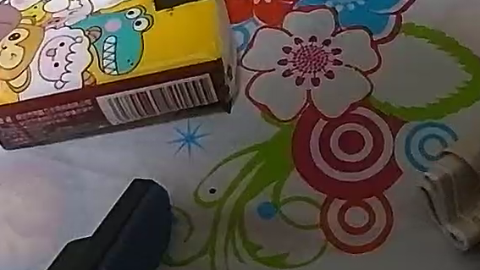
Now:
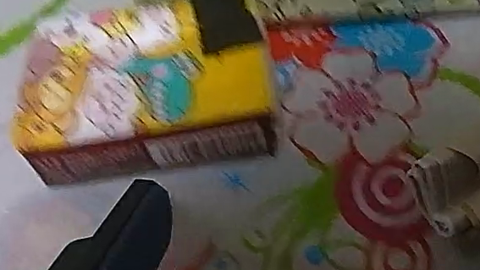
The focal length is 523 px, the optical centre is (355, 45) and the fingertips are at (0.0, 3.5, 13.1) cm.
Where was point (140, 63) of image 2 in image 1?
[94, 19]
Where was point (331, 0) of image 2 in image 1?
out of view
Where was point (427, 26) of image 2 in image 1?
out of view
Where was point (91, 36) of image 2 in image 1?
out of view
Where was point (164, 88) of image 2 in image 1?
[115, 42]
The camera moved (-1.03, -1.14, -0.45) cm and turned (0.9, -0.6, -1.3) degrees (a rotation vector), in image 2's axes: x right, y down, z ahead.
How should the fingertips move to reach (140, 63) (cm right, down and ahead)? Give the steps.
Same point in image 1: (94, 19)
Lens distortion: too large to triangulate
Estimated depth ≈ 13.4 cm
Right of the camera ≈ -5.9 cm
Down from the camera ≈ 0.5 cm
From the fingertips = (right, down, depth) - fingertips = (-5.9, 0.5, 13.4) - (0.0, 3.5, 13.1) = (-5.9, -3.0, 0.3) cm
Would the fingertips close on that exact spot? no
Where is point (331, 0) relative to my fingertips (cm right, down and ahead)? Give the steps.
Same point in image 1: out of view, so can't triangulate
Estimated depth ≈ 17.1 cm
Right of the camera = (x - centre x) · depth / focal length = (331 - 355) · 17.1 / 523 = -0.8 cm
Down from the camera = (y - centre y) · depth / focal length = (0 - 45) · 17.1 / 523 = -1.5 cm
From the fingertips = (right, down, depth) - fingertips = (-0.8, -1.5, 17.1) - (0.0, 3.5, 13.1) = (-0.8, -5.0, 4.0) cm
Would the fingertips close on that exact spot? no
